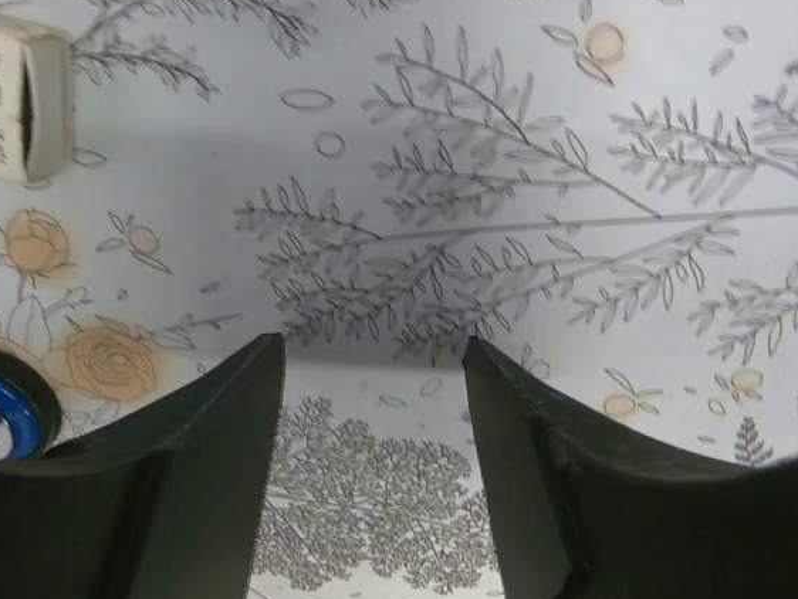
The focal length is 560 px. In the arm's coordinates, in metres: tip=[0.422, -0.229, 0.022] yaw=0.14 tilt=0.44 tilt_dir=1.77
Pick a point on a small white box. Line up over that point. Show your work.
Small white box: at (3, 70)
Spot straight below the gripper: (374, 344)
Gap right in the picture ≈ -0.082 m
Gap up in the picture ≈ 0.070 m
Picture right, in the arm's axes = (cos(yaw), sin(yaw)) = (cos(0.14), sin(0.14)) = (0.990, 0.140)
Picture up, in the arm's axes = (-sin(yaw), cos(yaw)) = (-0.140, 0.990)
Move = gap right · picture right + gap up · picture up = -0.082 · (0.990, 0.140) + 0.070 · (-0.140, 0.990) = (-0.091, 0.058) m
Goal = tip + move = (0.422, -0.229) + (-0.091, 0.058) = (0.331, -0.171) m
Distance to move = √((-0.091)² + 0.058²) = 0.108 m
Already lined up (within 0.02 m)? 0.108 ≥ 0.02, so no
